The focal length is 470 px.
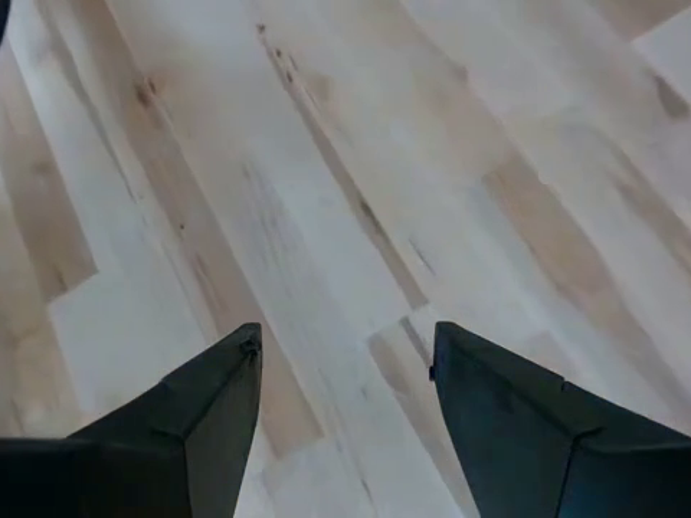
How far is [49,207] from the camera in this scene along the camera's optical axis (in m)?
0.317

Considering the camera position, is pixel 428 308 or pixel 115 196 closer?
pixel 428 308

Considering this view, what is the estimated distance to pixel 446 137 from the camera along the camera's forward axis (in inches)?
11.24

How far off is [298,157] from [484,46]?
134mm

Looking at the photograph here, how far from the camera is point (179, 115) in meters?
0.318

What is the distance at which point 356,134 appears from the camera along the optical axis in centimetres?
29.5

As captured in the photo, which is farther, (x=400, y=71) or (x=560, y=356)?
(x=400, y=71)

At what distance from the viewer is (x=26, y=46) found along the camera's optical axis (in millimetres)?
356

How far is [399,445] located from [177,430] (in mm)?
211

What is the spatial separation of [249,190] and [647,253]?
0.227 metres

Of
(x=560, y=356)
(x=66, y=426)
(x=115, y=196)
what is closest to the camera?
(x=560, y=356)

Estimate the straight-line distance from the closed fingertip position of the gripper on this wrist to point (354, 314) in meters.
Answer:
0.158

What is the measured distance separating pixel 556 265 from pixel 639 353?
2.28 inches

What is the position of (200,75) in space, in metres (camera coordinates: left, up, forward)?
(0.103, 0.130, 0.324)

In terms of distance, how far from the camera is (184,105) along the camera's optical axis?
0.320 meters

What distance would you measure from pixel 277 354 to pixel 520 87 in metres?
0.215

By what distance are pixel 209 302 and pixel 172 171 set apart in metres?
0.096

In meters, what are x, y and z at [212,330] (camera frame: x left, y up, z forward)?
(0.081, -0.043, 0.277)

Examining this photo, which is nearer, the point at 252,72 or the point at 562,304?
the point at 562,304

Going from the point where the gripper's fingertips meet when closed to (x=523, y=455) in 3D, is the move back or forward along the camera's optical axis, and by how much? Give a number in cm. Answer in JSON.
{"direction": "back", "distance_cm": 3.8}

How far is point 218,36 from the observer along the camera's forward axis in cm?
32.9

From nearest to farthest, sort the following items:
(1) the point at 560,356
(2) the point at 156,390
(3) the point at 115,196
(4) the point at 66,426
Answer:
(2) the point at 156,390
(1) the point at 560,356
(4) the point at 66,426
(3) the point at 115,196

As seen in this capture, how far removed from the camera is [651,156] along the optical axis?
26.6cm

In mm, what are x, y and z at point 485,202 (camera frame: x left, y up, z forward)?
(-79, 32, 273)

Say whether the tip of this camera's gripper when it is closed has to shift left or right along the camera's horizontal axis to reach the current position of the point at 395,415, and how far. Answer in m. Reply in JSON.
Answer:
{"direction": "right", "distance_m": 0.024}

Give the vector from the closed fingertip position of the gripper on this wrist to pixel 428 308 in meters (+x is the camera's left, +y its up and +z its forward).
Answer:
(-0.043, -0.008, 0.153)

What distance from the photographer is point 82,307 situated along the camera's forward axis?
294 millimetres
